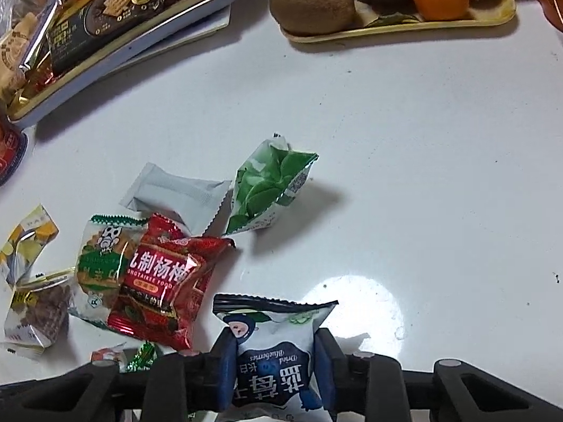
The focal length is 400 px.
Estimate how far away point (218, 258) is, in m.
0.242
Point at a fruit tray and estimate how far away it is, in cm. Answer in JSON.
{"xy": [490, 12], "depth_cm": 23.3}
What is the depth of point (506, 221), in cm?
18.9
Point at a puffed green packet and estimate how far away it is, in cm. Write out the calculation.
Location: (269, 179)
Edge pixels: (234, 233), (290, 146)
Apparent size = sqrt((290 - 234)**2 + (233 - 146)**2) = 103 px
True size ~ 5.6 cm
Distance from the camera = focal length * true size / apparent size = 400 * 5.6 / 103 = 21.7 cm
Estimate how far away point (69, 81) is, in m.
0.320
